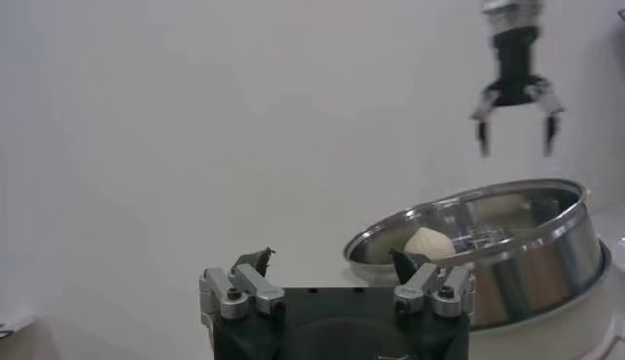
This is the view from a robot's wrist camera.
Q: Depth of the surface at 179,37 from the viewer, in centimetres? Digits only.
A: 68.0
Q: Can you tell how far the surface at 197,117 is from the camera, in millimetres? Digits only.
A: 685
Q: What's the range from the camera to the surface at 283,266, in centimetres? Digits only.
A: 71.2
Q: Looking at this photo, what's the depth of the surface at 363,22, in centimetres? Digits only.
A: 74.8
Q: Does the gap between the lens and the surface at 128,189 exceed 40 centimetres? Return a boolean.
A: True
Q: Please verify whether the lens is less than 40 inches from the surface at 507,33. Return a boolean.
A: True
